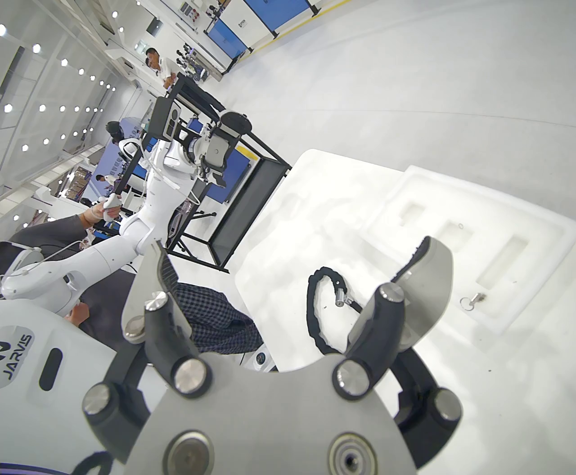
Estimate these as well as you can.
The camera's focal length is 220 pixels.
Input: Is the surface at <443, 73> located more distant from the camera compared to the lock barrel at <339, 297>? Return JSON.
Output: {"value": true}
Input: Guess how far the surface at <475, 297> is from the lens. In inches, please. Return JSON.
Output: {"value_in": 12.6}
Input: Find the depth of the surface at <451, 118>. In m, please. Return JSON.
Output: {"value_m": 1.106}
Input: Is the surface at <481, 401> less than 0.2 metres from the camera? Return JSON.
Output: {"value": false}
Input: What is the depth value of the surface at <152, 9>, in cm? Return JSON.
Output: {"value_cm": 398.8}
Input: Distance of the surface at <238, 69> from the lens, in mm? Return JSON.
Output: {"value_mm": 4888}
